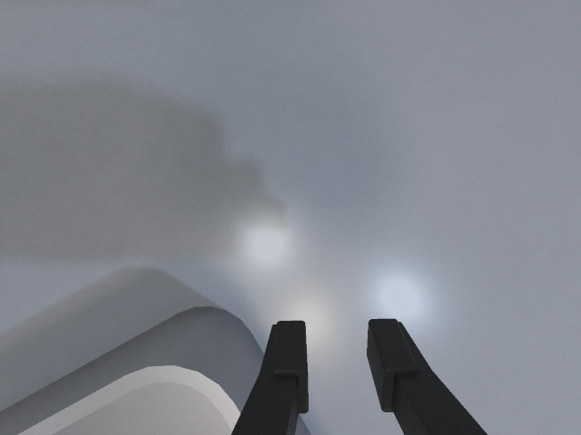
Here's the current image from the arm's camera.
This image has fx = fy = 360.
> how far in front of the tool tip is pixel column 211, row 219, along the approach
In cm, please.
Approx. 7.8 cm.
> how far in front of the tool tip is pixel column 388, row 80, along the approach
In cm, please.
Approx. 9.8 cm.
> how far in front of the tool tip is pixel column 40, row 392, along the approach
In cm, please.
Approx. 4.6 cm.
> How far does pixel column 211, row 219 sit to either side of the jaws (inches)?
Looks like 2.0 in left.
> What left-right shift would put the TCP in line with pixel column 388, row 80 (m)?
For pixel column 388, row 80: 0.032 m right.
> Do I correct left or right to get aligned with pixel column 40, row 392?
Left, judging by the image.
